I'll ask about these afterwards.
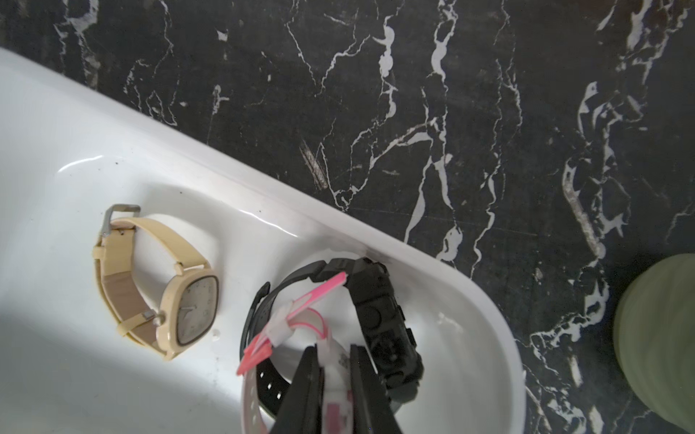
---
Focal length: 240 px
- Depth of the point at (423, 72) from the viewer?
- Approximately 15.3 centimeters.
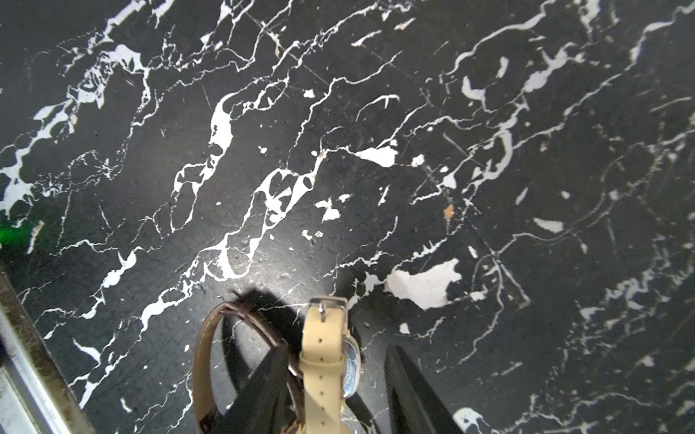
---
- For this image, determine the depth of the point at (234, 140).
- About 15.1 centimeters.
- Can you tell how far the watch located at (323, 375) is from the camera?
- Depth: 9.1 centimeters.
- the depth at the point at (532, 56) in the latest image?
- 13.8 centimeters, roughly.
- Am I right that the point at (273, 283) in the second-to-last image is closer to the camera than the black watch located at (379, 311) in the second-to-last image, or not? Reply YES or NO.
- NO
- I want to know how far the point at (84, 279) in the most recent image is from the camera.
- Around 15.7 centimeters.
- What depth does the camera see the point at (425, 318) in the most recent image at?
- Approximately 13.8 centimeters.
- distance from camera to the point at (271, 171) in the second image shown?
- Looks like 14.8 centimeters.
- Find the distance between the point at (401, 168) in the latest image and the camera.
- 14.2 centimeters from the camera.
